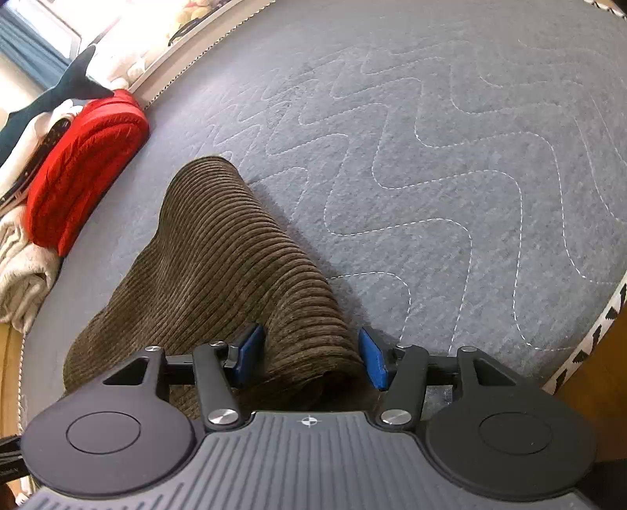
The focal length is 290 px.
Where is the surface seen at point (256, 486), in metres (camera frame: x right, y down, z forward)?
(-0.009, 0.038, 0.037)

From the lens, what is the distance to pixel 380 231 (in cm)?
21.1

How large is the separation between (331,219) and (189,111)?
632mm

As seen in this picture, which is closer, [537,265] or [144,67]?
[537,265]

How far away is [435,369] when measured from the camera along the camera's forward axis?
0.083 metres

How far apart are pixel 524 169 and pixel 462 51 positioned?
20.7 cm

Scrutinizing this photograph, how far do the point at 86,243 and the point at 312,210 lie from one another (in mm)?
821

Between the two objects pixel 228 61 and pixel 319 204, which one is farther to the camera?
pixel 228 61

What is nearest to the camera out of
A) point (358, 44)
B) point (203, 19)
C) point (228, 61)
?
point (358, 44)

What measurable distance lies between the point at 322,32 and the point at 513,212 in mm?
554

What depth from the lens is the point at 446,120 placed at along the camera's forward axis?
0.741ft

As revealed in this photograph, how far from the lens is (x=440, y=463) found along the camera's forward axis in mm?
40

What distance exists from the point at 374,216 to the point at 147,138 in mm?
870

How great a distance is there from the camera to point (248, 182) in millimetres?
338

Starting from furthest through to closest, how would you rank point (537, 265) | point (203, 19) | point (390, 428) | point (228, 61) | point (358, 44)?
1. point (203, 19)
2. point (228, 61)
3. point (358, 44)
4. point (537, 265)
5. point (390, 428)

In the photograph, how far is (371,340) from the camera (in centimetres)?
10.7

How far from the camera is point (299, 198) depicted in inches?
10.89

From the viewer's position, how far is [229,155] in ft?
1.306

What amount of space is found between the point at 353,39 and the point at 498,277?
46.4 centimetres

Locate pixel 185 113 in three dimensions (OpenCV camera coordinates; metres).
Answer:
(-0.329, -0.386, 0.662)

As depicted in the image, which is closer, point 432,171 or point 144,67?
point 432,171

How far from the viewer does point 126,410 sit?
52 mm

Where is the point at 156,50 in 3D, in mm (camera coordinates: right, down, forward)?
(-834, -1140, 1128)
